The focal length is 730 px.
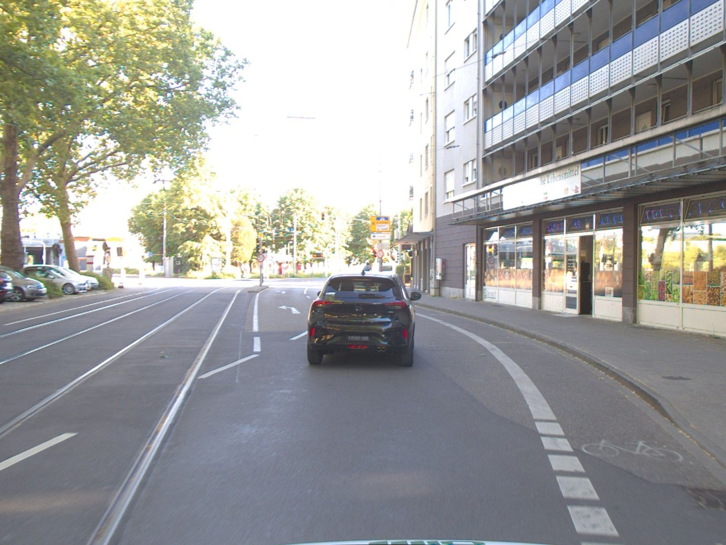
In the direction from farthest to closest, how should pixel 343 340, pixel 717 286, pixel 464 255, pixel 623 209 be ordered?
1. pixel 464 255
2. pixel 623 209
3. pixel 717 286
4. pixel 343 340

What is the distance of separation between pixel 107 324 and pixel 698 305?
1513cm

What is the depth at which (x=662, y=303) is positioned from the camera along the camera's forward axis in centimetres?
1767

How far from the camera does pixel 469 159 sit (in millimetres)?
33395

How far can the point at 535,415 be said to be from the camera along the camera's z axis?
7892 millimetres

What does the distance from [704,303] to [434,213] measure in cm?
2421

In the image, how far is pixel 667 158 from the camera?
1688cm

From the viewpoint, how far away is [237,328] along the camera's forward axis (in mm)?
18674

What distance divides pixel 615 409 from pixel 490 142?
23660 mm

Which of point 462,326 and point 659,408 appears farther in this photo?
point 462,326

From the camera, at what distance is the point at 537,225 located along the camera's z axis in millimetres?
25276

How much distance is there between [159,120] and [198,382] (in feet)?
111

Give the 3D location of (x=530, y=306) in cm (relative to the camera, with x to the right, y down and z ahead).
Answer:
(604, 115, 2622)

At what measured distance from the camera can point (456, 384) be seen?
32.9ft

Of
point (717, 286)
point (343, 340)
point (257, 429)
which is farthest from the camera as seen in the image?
point (717, 286)

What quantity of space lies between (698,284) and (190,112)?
34.5 metres

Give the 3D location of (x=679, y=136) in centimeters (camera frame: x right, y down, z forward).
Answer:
(742, -303, 1690)

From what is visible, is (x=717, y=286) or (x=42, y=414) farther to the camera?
(x=717, y=286)

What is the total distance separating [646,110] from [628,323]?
659 centimetres

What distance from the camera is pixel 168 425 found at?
24.3ft

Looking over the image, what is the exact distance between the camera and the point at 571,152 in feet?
74.7

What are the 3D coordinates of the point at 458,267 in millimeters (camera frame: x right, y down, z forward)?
(4583, -244, 35224)

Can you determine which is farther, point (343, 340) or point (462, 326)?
point (462, 326)
